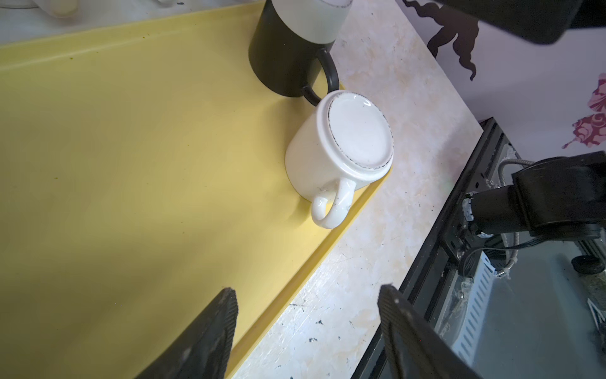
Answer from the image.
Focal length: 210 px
### The tray located at (152, 208) stays where it is. Does the white mug need to be moved left or right to reach it?
Left.

### Is the white mug skinnier than 15 cm?
Yep.

